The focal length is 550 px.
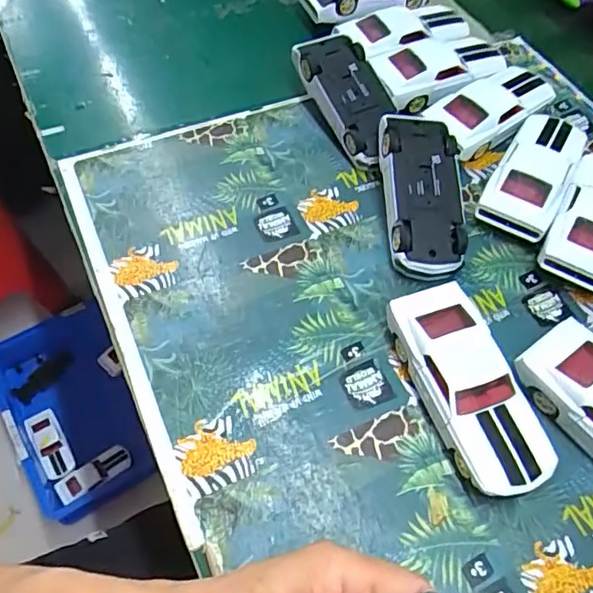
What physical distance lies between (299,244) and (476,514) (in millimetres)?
210

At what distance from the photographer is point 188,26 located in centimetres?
52.9

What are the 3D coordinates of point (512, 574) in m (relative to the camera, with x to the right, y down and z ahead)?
(0.115, 0.148, 0.296)

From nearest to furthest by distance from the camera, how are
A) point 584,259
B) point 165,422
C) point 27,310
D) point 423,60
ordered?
point 165,422
point 584,259
point 423,60
point 27,310

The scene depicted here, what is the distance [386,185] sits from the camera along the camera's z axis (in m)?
0.403

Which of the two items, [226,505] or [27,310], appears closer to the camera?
[226,505]

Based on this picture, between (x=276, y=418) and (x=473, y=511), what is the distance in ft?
0.407

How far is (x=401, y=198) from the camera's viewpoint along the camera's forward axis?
391mm

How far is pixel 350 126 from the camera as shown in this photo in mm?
437

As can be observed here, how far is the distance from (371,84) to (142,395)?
300mm

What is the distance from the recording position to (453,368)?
1.055ft

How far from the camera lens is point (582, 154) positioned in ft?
1.427

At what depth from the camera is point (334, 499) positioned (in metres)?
0.312

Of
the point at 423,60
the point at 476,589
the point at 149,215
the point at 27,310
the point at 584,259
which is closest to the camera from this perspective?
the point at 476,589

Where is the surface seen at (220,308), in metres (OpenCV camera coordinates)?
(-0.052, 0.008, 0.375)

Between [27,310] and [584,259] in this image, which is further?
[27,310]

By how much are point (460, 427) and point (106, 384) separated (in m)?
0.919

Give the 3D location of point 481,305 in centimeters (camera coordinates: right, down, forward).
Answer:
(12.8, 0.6, 38.5)

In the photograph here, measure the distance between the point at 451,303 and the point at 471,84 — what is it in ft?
0.705

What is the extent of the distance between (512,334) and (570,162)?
0.151 metres

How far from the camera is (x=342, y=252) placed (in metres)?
0.404

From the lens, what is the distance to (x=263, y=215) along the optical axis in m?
0.419
